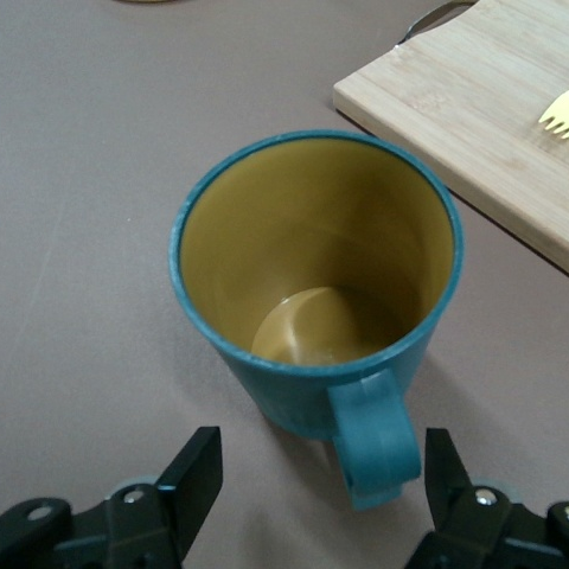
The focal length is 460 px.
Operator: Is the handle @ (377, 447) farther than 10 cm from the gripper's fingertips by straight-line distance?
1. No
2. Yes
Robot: 1
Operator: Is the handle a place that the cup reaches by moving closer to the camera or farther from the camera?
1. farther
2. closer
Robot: 2
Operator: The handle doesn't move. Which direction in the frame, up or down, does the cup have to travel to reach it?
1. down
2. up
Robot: 1
